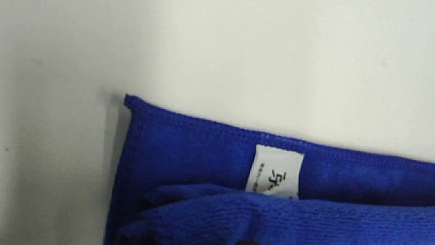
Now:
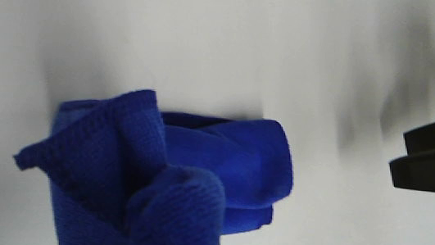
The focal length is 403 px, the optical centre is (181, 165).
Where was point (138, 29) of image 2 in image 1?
[415, 59]
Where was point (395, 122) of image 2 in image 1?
out of view
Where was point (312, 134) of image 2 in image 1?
out of view
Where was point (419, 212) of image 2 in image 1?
out of view
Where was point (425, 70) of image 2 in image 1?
out of view
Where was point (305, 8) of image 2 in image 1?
out of view
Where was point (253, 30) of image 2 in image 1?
out of view
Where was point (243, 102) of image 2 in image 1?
out of view
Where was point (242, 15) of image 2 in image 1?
out of view
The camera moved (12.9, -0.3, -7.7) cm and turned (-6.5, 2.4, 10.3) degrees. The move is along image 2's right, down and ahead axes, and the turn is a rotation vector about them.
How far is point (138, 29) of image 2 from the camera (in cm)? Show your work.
In image 1: (415, 59)
Lens distortion: small
Corrected for the turn = (415, 59) rotated by (6.5, -2.4, -10.3) degrees = (375, -29)
Parallax in x = 375 - 138 = 237 px
Pixels from centre = 375 - 181 = 194 px
Depth = (focal length * move right - pixels from centre * move ahead) / parallax = (403 * 12.9 - 194 * (-7.7)) / 237 = (5198.7 - (-1493.8)) / 237 = 6692.5 / 237 = 28.2 cm
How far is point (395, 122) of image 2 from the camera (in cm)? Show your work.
In image 1: out of view, so can't triangulate
Depth by eye ≈ 39.8 cm
